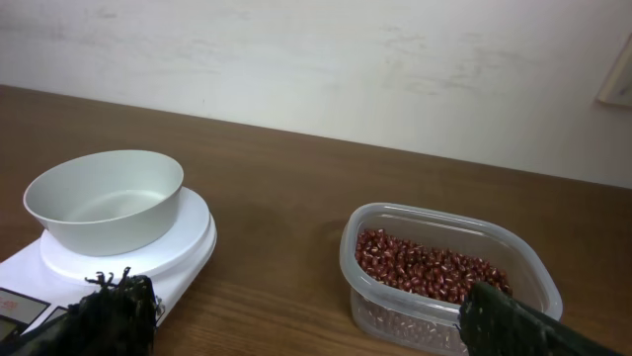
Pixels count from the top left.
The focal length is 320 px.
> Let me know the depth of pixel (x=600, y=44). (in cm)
Pixel (x=600, y=44) lies at roughly 48 centimeters from the camera.
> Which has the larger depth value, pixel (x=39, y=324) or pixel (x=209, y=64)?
From the camera's viewpoint, the farther of pixel (x=39, y=324) and pixel (x=209, y=64) is pixel (x=209, y=64).
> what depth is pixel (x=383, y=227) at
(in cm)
In this image, the depth of pixel (x=383, y=227) is roughly 31 centimeters.
